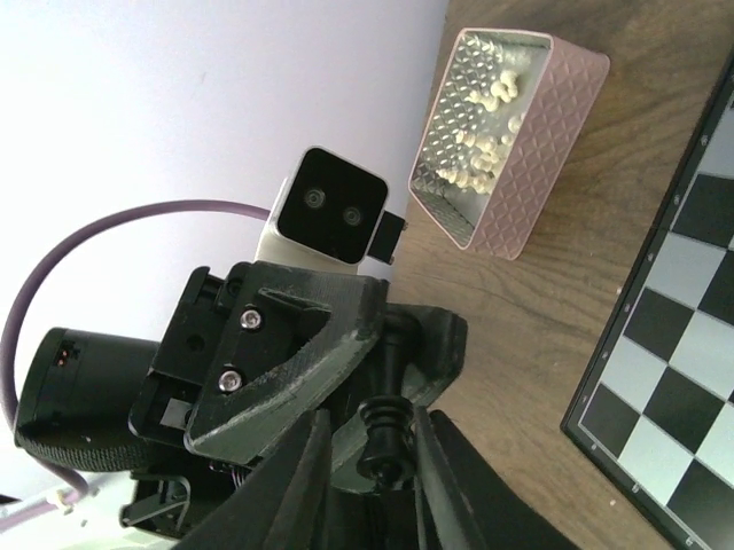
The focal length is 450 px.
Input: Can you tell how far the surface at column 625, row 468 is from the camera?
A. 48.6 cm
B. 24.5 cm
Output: B
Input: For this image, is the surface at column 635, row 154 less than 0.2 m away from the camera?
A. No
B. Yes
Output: A
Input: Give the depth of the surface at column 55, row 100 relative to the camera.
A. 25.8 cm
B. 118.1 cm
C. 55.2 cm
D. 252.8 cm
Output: C
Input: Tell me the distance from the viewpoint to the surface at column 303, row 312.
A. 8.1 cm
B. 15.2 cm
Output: B
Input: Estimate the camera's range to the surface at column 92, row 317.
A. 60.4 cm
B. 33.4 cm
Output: A
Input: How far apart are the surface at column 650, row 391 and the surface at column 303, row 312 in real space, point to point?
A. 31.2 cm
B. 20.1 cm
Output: B
